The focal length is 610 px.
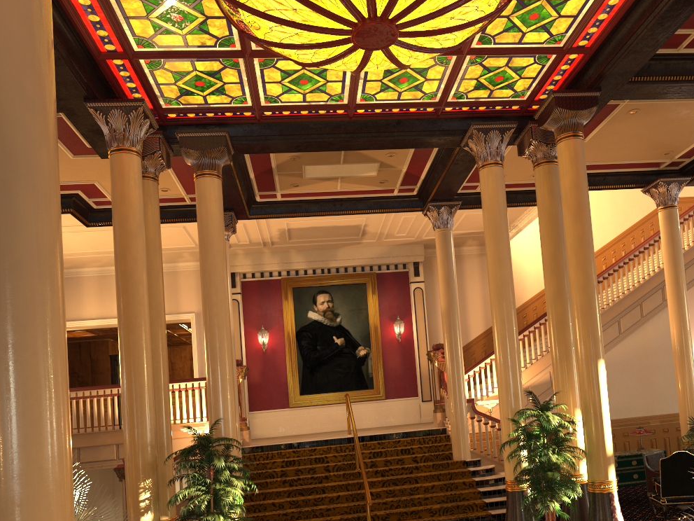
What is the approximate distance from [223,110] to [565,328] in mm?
5510

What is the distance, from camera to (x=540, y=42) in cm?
754

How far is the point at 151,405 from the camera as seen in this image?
7082 mm

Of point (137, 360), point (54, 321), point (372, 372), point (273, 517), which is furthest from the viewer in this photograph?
point (372, 372)

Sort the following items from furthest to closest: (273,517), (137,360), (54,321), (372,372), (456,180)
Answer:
1. (372,372)
2. (456,180)
3. (273,517)
4. (137,360)
5. (54,321)

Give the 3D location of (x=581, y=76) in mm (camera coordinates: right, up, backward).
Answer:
(3026, 2365, -8260)

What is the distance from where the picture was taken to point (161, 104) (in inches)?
332

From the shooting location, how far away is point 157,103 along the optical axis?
8351 mm

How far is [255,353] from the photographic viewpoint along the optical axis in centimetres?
1600

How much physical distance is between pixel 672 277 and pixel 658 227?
7337mm

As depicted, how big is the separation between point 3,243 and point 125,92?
608 cm

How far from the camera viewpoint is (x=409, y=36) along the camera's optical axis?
6.25 m

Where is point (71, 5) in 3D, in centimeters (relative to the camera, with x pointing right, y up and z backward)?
(-263, 235, -652)

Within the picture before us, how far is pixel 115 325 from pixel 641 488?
13435 mm

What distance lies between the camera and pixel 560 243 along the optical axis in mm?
8608

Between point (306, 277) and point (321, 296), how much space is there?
0.64 m

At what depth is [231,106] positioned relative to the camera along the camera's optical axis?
28.2ft

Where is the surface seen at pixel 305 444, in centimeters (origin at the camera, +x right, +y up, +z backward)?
(-80, -365, -1185)

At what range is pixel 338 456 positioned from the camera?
37.0 ft

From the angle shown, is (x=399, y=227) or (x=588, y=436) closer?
(x=588, y=436)

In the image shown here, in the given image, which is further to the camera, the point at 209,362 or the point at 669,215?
the point at 669,215

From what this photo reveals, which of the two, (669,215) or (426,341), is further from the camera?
(426,341)

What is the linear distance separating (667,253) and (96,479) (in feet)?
53.4
